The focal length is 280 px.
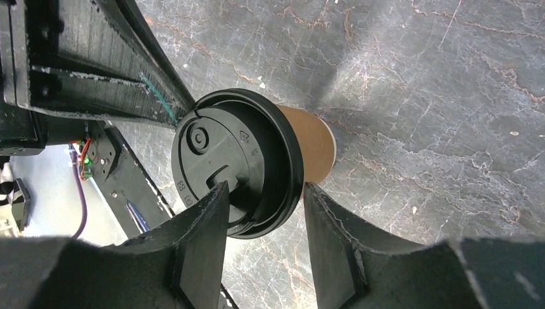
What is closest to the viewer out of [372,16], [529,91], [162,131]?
[529,91]

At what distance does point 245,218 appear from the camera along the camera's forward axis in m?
0.144

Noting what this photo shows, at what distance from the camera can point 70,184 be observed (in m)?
0.529

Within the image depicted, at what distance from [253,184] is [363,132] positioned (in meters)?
0.112

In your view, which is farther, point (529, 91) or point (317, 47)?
point (317, 47)

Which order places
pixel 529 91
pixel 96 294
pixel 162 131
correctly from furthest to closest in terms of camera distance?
pixel 162 131 → pixel 529 91 → pixel 96 294

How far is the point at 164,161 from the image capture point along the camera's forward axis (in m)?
0.359

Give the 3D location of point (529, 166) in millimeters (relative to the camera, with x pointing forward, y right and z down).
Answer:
(163, 150, 7)

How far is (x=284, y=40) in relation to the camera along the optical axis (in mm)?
242

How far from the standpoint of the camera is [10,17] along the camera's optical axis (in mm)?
113

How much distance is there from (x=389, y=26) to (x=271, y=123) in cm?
11.9

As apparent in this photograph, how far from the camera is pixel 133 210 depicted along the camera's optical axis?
409 millimetres

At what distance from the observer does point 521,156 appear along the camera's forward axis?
6.47 inches

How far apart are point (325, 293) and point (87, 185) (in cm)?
52.3

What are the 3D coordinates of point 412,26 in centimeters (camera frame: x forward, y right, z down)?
(18.7, 9.3, -8.5)

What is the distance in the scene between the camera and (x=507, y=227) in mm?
172

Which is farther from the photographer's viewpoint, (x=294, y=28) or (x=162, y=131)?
(x=162, y=131)

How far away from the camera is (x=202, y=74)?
0.302 meters

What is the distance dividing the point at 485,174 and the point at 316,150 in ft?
0.350

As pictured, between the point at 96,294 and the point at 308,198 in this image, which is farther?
the point at 308,198

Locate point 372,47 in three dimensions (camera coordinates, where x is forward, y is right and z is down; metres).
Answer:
(0.203, 0.072, -0.078)

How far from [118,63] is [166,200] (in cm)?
25.6

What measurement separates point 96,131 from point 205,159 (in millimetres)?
363
